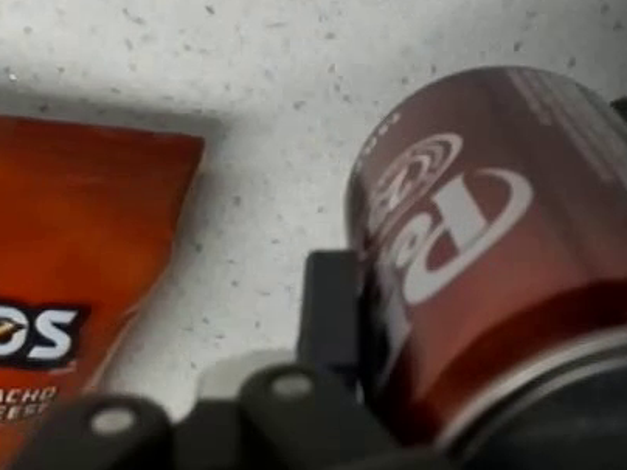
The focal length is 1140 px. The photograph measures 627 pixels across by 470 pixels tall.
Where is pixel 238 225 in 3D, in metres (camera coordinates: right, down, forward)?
(-0.022, -0.003, 0.333)

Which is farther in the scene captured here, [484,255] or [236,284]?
[236,284]

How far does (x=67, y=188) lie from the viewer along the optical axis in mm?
288

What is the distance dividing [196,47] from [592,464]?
0.209 meters

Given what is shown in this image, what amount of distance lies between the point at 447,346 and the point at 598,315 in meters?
0.017

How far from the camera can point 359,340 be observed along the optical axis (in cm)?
13.8

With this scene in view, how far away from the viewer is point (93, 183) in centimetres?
29.1

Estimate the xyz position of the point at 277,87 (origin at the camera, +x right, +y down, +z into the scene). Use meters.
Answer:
(-0.010, -0.040, 0.310)

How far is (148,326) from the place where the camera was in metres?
0.353

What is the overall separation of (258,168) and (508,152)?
0.176 m

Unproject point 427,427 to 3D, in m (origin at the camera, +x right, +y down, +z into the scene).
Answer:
(0.012, 0.020, 0.118)

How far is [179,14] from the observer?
0.976 feet

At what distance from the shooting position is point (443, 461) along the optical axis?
10.3 cm

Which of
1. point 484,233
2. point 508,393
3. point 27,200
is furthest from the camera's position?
point 27,200

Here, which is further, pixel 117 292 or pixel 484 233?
pixel 117 292

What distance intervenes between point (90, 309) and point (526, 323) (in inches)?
7.82

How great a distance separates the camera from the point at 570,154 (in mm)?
150

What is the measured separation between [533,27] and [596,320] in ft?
0.651

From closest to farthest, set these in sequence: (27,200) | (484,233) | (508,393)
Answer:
(508,393) < (484,233) < (27,200)

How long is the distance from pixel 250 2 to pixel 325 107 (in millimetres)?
36

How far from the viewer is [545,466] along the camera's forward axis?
11.6 centimetres

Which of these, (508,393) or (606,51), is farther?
(606,51)

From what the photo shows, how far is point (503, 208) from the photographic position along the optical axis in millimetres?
138
